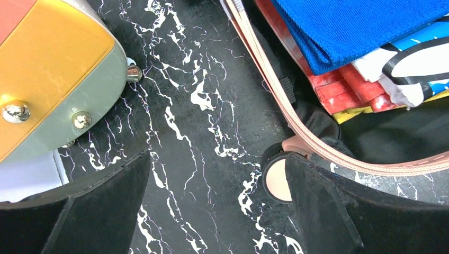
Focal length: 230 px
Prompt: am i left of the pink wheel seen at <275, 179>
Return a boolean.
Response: True

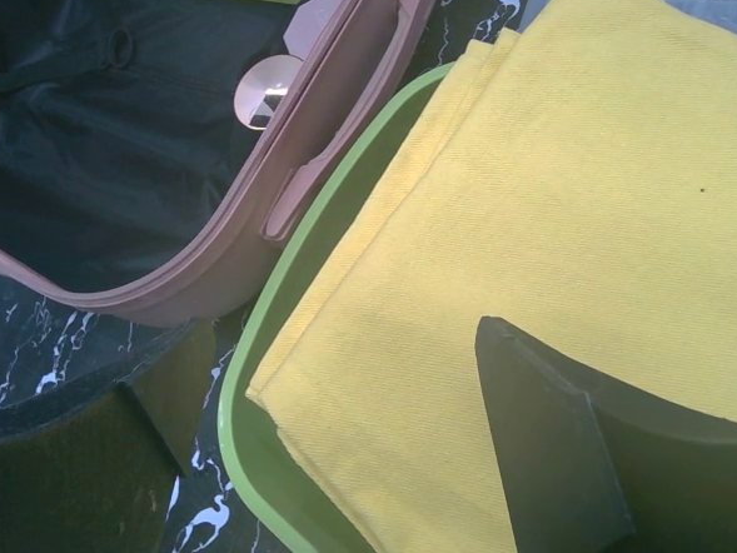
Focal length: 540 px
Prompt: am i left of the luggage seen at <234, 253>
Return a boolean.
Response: False

